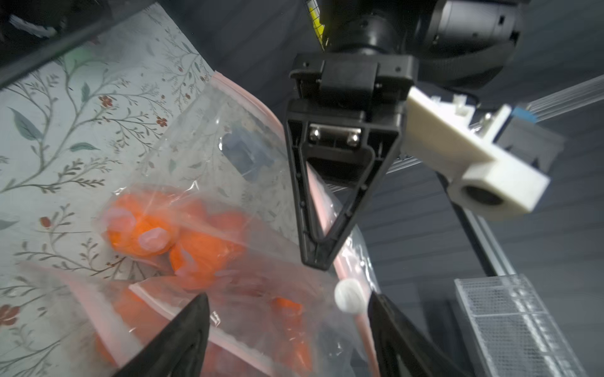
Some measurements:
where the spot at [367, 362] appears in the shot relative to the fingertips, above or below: below
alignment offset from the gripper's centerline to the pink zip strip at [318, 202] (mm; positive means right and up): (+15, +20)
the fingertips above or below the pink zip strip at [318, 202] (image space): below
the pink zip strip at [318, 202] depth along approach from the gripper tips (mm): 51
